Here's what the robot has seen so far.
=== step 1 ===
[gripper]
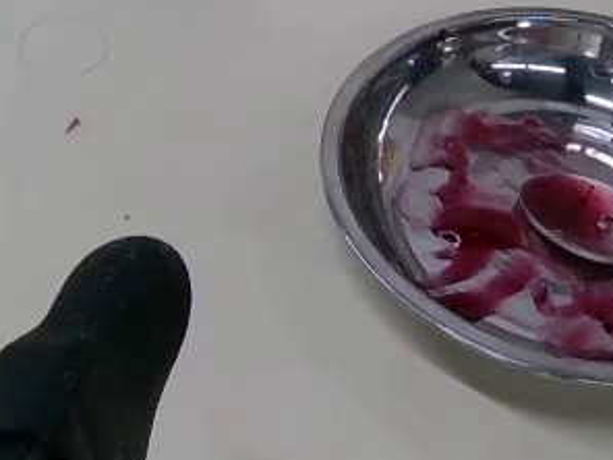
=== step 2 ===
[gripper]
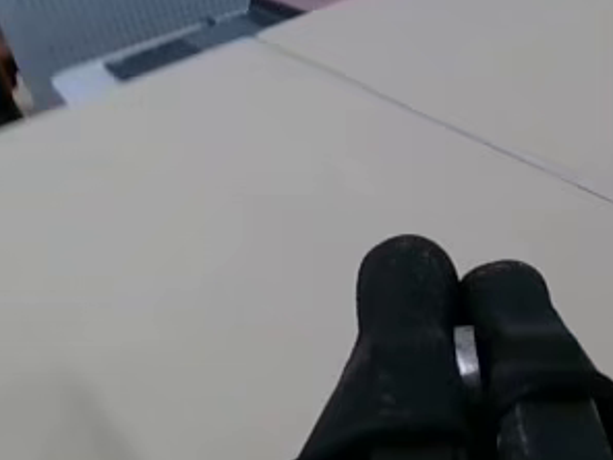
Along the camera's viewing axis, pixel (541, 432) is 0.065 meters out.
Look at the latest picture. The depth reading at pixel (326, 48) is 0.622 meters.
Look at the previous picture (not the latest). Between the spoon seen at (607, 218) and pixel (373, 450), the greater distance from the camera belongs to the spoon seen at (607, 218).
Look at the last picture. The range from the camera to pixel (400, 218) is 0.394 meters.
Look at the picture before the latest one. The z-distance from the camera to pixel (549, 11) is 0.266 meters.
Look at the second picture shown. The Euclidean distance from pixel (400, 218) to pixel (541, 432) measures 0.331 meters.
